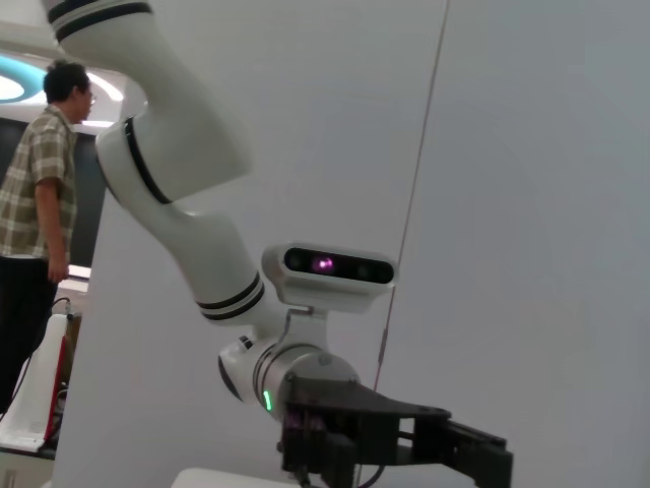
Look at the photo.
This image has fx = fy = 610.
[request] What is the distance between the camera and pixel 226,427 (centimeters)? Tell me briefly.
[reply] About 74.5 cm from the camera.
[request] Work out how far pixel 263,188 is from the camera's viewpoint. (Unit: centimeters) Tell me briefly.
[reply] Looks like 74.2 cm.
[request] How far are pixel 223,456 and pixel 266,220 from each other (centimeters)? Answer in a sentence.
[reply] My estimate is 29.0 cm.
[request] How far is pixel 263,188 away from pixel 82,472 (centimeters)? Answer in a sentence.
[reply] The distance is about 40.3 cm.
[request] depth of pixel 82,472
(Unit: centimeters) Answer in a sentence.
[reply] Pixel 82,472 sits about 74.4 cm away.
[request] How far is pixel 596,393 away from pixel 226,427 (centimeters)? Answer in a sentence.
[reply] My estimate is 45.0 cm.
